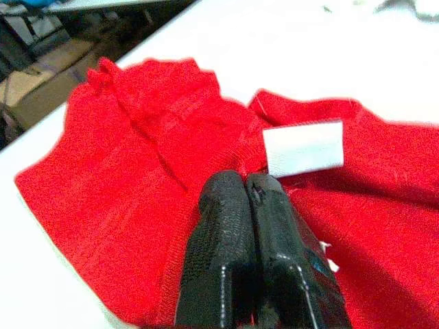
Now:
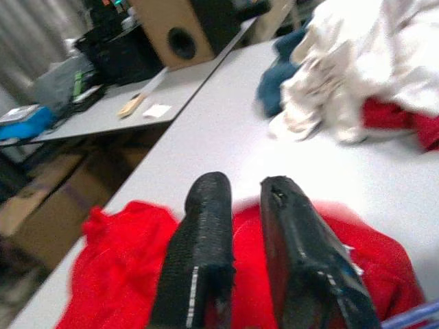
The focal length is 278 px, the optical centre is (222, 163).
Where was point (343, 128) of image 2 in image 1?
out of view
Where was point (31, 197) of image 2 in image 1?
[36, 76]
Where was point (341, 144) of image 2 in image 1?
[424, 18]
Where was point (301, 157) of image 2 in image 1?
[364, 30]
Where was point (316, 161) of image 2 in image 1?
[384, 34]
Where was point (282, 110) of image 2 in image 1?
out of view
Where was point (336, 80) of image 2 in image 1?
out of view
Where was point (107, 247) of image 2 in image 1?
[107, 93]
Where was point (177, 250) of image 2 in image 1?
on the gripper
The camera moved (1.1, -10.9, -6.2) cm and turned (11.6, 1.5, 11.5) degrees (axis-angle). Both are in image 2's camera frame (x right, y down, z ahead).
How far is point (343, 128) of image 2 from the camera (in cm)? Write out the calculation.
Same point in image 1: out of view, so can't triangulate
Depth ≈ 40.1 cm
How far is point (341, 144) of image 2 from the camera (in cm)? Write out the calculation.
Same point in image 1: (424, 18)
Lens distortion: small
Corrected for the turn = (424, 18) rotated by (-11.6, -1.5, -11.5) degrees = (372, 53)
Shift in y = 53 - 144 = -91 px
Pixels from centre = 53 - 163 = -110 px
Depth = (focal length · move down - pixels from centre · move ahead) / shift = (278 · (-10.9) - (-110) · (-6.2)) / (-91) = (-3030.2 - 682) / (-91) = -3712.2 / (-91) = 40.8 cm
